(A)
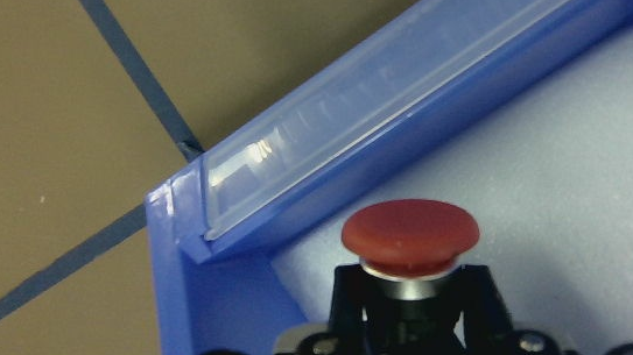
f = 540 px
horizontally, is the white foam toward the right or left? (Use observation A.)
right

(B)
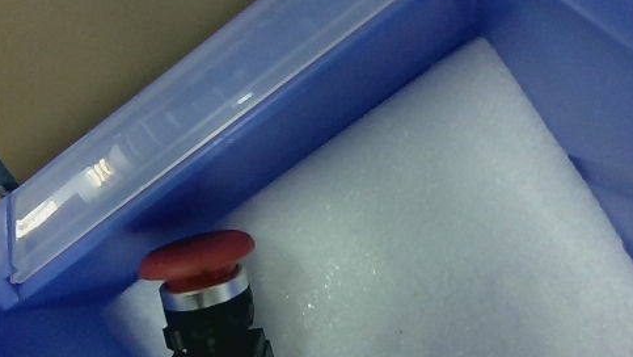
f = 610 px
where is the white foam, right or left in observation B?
right

